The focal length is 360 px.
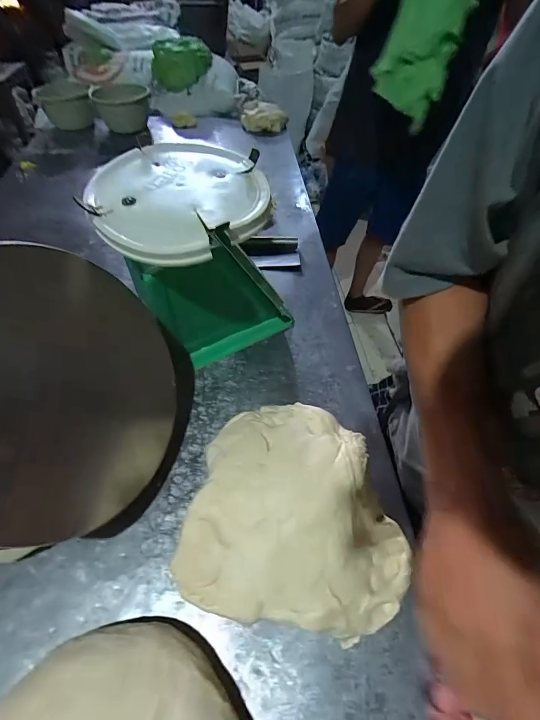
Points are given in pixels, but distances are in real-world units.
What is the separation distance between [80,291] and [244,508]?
0.537m

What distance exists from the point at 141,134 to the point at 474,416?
146.3 cm

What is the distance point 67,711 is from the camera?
0.300 metres

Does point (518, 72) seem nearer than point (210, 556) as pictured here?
Yes

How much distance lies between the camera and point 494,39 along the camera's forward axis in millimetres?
1017

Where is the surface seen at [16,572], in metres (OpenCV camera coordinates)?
(-0.304, 0.255, 0.428)

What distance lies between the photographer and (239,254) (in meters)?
0.504

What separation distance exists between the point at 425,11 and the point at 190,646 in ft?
3.815

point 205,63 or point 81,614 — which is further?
point 205,63

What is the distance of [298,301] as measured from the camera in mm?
747

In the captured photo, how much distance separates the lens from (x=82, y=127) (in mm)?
1325

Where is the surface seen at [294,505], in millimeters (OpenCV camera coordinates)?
(26, 158, 388)

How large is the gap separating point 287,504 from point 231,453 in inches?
3.80

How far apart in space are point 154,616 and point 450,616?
0.333 m

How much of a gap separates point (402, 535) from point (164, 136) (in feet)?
4.774

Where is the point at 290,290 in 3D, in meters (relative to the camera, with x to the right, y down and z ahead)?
(0.043, -0.148, 0.765)

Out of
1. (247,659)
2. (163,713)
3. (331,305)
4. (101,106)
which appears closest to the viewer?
(163,713)

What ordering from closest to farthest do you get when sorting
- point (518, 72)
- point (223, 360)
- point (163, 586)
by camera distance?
1. point (518, 72)
2. point (163, 586)
3. point (223, 360)

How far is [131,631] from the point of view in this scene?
0.358m

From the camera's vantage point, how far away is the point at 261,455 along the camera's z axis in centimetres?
42.8

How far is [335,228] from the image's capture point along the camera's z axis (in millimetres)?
1574

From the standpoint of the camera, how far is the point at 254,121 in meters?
1.214

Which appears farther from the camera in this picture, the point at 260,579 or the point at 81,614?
the point at 81,614
